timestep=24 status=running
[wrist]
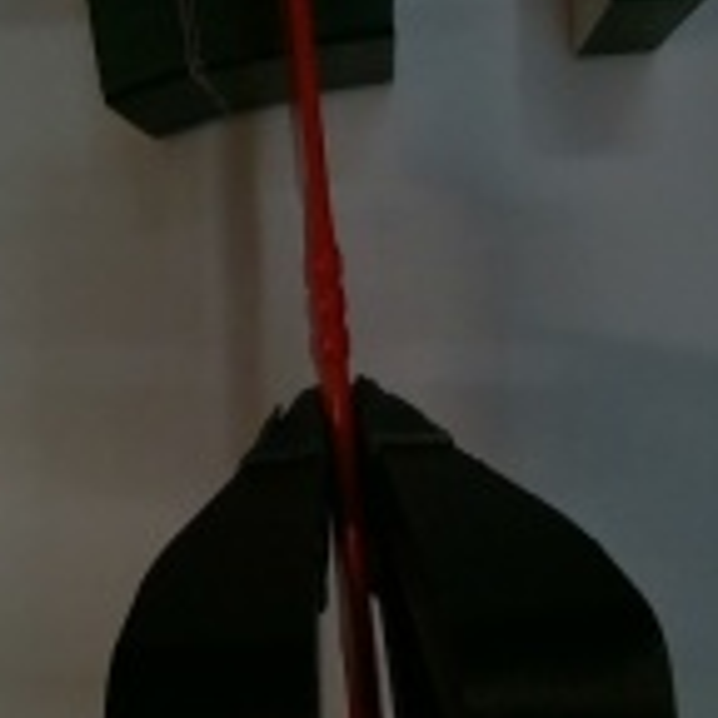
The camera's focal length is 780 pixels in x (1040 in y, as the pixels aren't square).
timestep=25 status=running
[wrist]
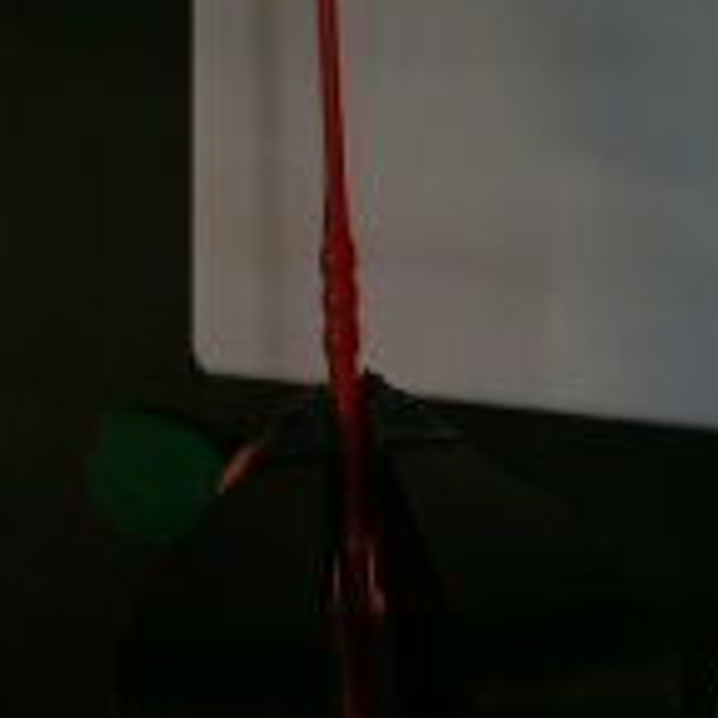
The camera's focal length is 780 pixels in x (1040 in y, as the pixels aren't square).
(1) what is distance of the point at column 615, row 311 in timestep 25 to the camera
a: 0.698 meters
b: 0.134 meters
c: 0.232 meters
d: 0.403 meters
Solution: c: 0.232 meters
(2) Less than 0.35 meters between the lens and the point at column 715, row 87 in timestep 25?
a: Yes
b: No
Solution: a: Yes
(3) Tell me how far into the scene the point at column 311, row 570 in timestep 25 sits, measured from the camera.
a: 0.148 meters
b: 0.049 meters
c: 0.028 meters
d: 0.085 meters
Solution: d: 0.085 meters
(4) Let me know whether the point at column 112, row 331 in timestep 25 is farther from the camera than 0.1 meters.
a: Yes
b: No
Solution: a: Yes
